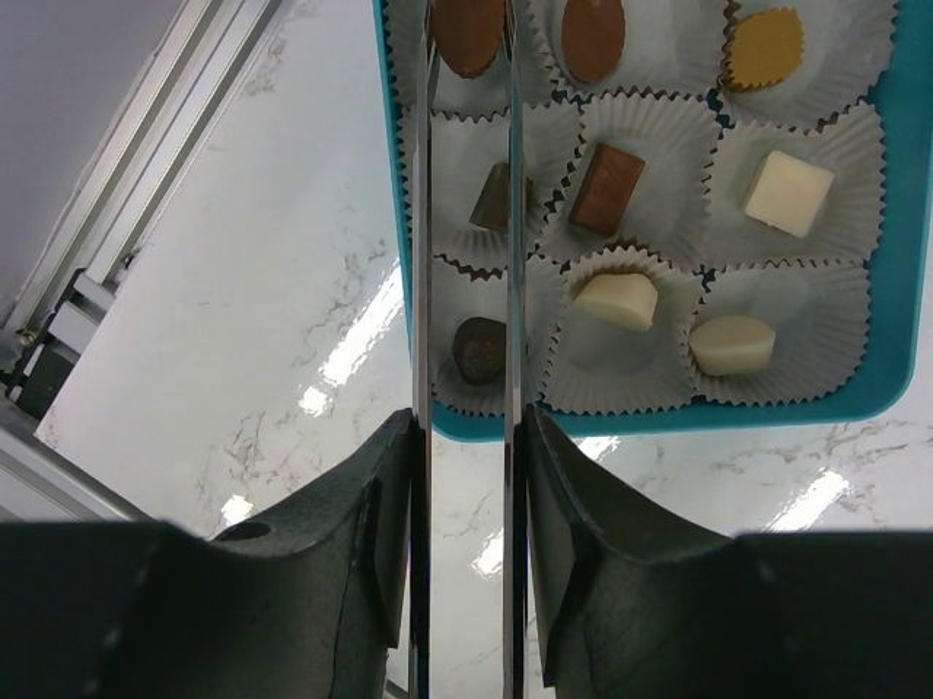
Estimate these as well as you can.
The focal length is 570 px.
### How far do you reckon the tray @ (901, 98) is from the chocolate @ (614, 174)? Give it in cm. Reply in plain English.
About 10.2 centimeters.

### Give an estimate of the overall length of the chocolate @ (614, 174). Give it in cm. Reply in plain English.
Roughly 3.3 centimeters.

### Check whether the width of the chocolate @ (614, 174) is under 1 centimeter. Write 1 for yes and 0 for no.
0

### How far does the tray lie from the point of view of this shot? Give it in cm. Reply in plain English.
About 20.2 centimeters.

